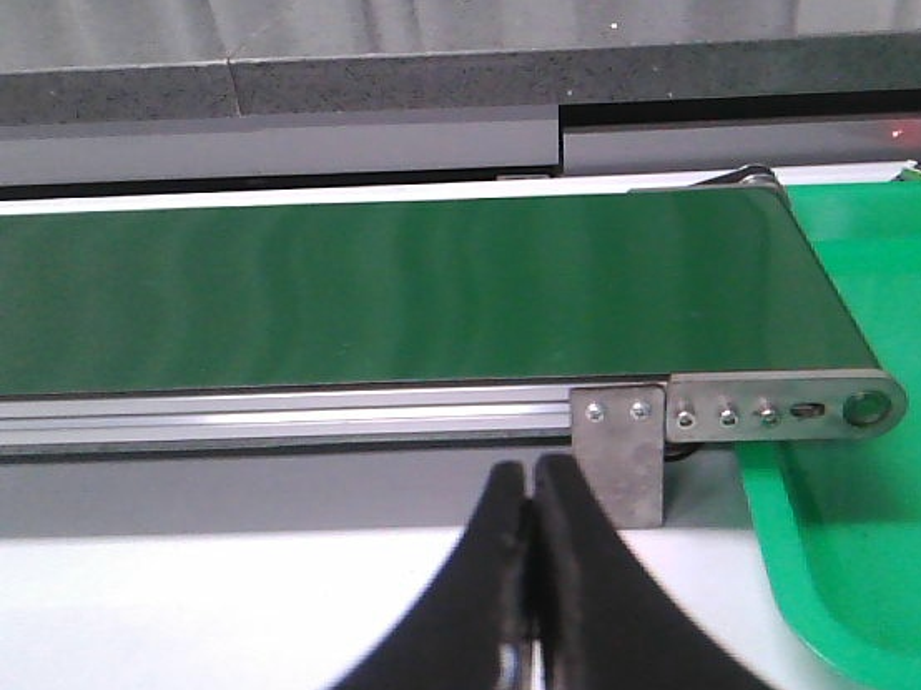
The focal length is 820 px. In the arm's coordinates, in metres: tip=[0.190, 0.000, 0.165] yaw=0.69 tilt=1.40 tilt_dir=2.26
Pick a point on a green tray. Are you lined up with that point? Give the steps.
Green tray: pixel (915, 541)
Going straight down, the gripper lands: below the image
Gap right in the image: about 0.133 m
Gap up in the image: about 0.131 m
Image right, in the arm's axes = (cos(yaw), sin(yaw)) = (cos(0.69), sin(0.69)) = (0.771, 0.637)
Image up, in the arm's axes = (-sin(yaw), cos(yaw)) = (-0.637, 0.771)
Move = gap right * image right + gap up * image up = 0.133 * (0.771, 0.637) + 0.131 * (-0.637, 0.771) = (0.019, 0.186) m
Target = tip + move = (0.190, 0.000) + (0.019, 0.186) = (0.209, 0.186) m
Distance to move = sqrt(0.019^2 + 0.186^2) = 0.187 m
Lined up (within 0.02 m)? 0.187 >= 0.02, so no
